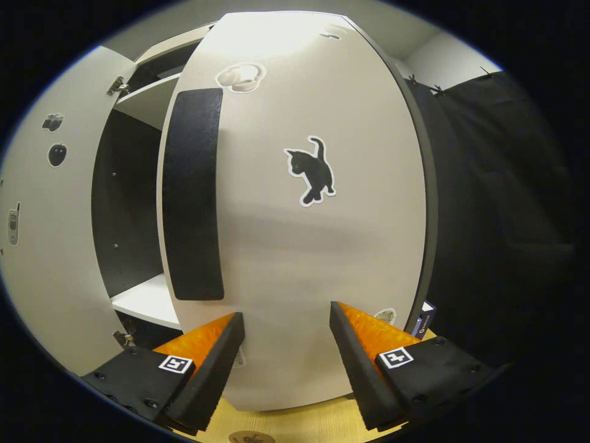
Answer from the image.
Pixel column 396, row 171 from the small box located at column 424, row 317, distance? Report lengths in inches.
13.8 in
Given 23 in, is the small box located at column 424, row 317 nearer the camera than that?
Yes
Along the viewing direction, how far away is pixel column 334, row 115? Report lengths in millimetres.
146 mm
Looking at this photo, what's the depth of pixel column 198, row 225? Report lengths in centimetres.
11.1 cm
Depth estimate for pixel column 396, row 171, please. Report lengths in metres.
0.160 m
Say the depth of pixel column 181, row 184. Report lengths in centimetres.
10.5 cm
